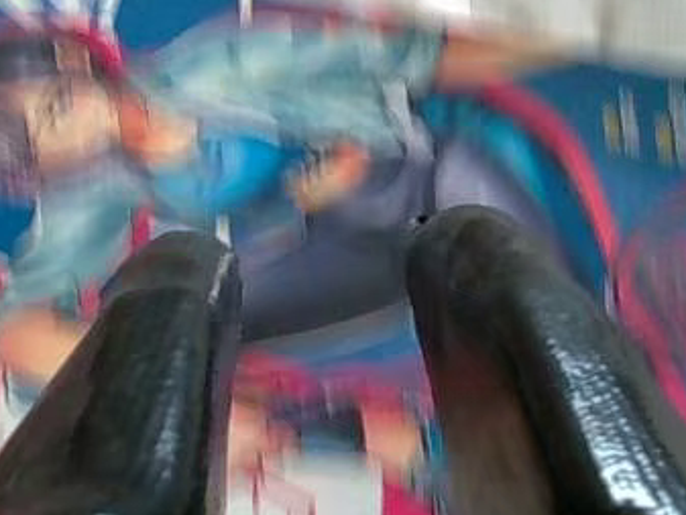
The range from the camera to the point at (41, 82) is 19.6 cm.
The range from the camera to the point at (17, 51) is 20.2 cm.
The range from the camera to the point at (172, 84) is 19.4 cm.
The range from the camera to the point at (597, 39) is 21.6 cm.
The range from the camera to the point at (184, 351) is 7.0 cm.
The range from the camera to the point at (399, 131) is 18.1 cm.
